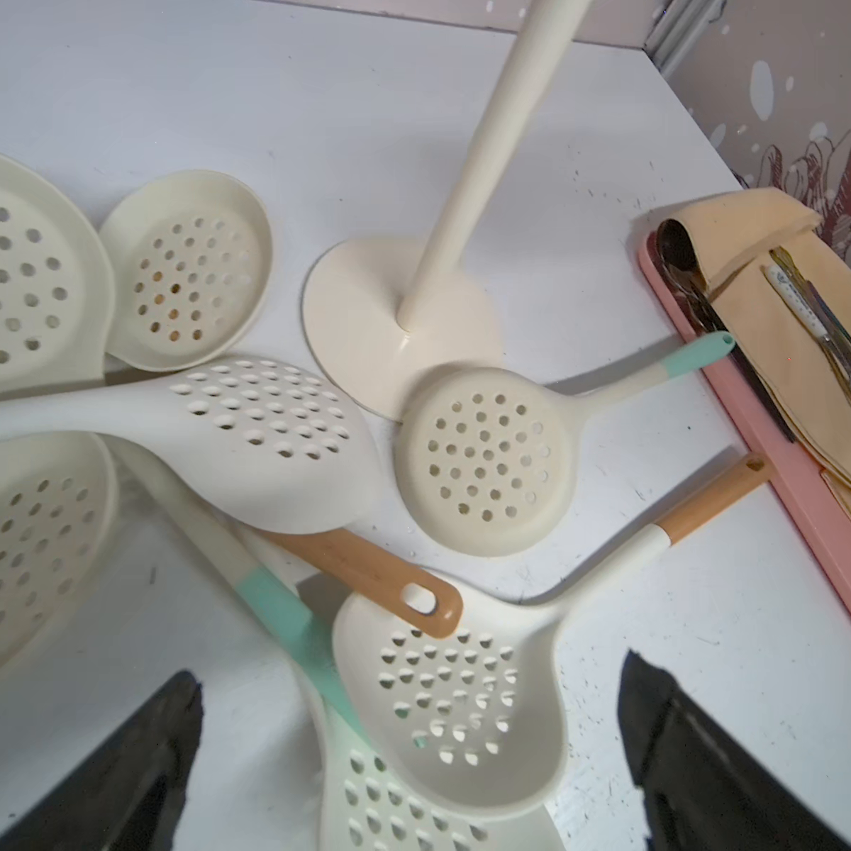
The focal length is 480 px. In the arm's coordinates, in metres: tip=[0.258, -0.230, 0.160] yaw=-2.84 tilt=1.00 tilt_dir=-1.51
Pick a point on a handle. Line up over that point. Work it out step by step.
Handle: pixel (376, 574)
Spot straight below the gripper: (310, 686)
Error right in the picture ≈ 0.021 m
Error up in the picture ≈ 0.041 m
Picture right, in the arm's axes = (cos(yaw), sin(yaw)) = (cos(-2.84), sin(-2.84)) = (-0.955, -0.297)
Picture up, in the arm's axes = (-sin(yaw), cos(yaw)) = (0.297, -0.955)
Move = error right × picture right + error up × picture up = 0.021 × (-0.955, -0.297) + 0.041 × (0.297, -0.955) = (-0.008, -0.045) m
Goal = tip + move = (0.258, -0.230) + (-0.008, -0.045) = (0.250, -0.275) m
Length of the move = √((-0.008)² + (-0.045)²) = 0.046 m
Lined up already (within 0.02 m)? 0.046 ≥ 0.02, so no
